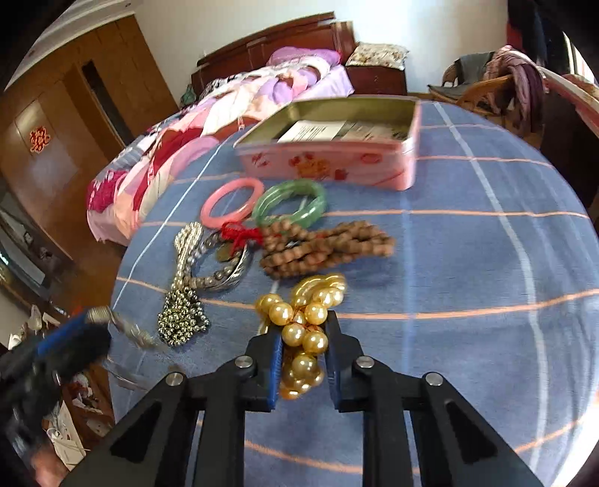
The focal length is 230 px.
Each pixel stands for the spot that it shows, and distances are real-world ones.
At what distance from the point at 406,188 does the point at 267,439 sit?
214mm

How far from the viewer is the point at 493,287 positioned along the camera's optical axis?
109 mm

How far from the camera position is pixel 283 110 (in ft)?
0.97

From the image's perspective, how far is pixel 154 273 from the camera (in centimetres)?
20.2

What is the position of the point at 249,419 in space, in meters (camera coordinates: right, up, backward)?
(-0.030, -0.090, -0.104)

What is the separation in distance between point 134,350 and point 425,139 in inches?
14.96

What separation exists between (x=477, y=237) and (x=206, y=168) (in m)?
0.35

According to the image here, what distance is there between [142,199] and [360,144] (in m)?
0.80

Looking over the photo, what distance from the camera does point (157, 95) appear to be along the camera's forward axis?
2.19 metres

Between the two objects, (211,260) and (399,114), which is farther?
(399,114)

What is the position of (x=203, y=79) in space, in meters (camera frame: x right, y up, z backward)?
(-1.196, 2.161, -1.968)

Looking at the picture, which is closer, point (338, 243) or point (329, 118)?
point (338, 243)

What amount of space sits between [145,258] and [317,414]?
9.36 inches

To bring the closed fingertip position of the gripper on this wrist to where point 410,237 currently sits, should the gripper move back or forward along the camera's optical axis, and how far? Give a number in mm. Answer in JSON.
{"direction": "forward", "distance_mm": 24}

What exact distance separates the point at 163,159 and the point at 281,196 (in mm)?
774

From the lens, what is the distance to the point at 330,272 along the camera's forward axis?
15.4cm

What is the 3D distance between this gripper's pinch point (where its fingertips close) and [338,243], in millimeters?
52

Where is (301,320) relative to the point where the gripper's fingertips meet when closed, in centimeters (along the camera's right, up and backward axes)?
(-0.2, 0.8, 2.6)

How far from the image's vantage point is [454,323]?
0.353 ft

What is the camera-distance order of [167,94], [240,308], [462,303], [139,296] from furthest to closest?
[167,94] → [139,296] → [240,308] → [462,303]

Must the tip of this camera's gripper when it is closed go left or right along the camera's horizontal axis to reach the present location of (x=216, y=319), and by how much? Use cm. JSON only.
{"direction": "left", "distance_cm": 6.3}

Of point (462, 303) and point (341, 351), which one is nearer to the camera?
point (341, 351)

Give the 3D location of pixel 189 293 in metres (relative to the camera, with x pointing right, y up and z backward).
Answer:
(-0.088, -0.027, -0.164)

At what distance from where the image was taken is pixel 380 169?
0.18 meters

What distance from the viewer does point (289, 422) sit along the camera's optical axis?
99mm

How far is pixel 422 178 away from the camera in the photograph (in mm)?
187

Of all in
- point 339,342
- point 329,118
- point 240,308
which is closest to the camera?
point 339,342
